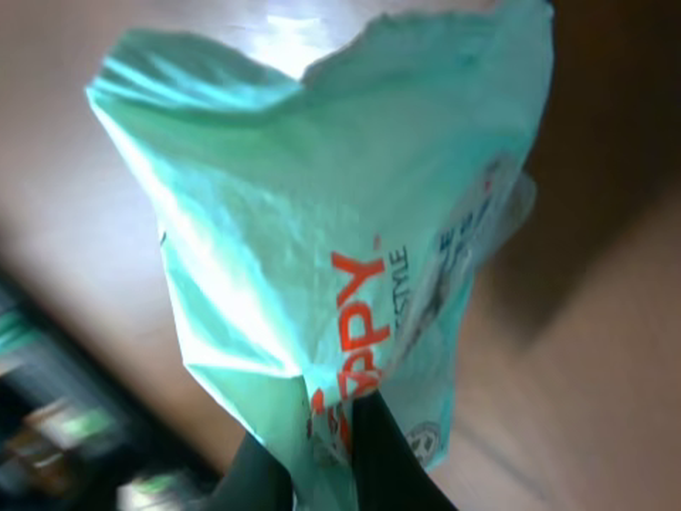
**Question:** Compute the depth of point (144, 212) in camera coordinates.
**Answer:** Around 20.6 centimeters.

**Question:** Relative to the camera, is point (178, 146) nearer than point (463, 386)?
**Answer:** yes

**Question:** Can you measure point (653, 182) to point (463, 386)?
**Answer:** That's roughly 10.5 centimeters.

